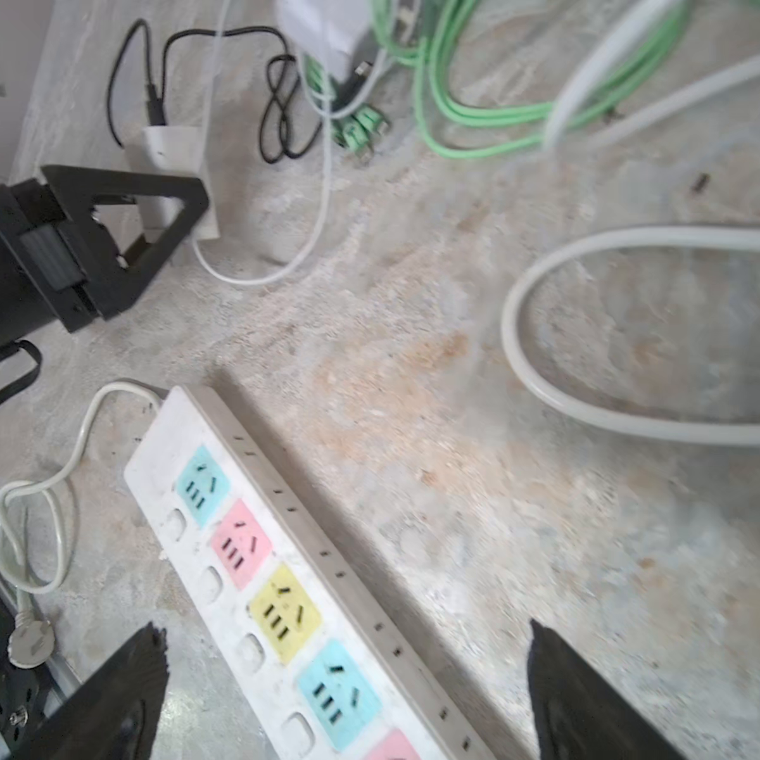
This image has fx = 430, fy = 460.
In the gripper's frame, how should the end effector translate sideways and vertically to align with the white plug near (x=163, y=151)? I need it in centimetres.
You'd move 9.6 centimetres to the left and 10.1 centimetres up.
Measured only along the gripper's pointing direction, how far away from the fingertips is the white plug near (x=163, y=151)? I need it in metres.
0.212 metres more.
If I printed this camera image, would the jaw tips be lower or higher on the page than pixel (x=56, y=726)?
The jaw tips are higher in the camera image.
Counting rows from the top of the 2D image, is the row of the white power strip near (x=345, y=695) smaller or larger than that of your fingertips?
The row number is larger for the white power strip near (x=345, y=695).
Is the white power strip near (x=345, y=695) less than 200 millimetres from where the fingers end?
Yes
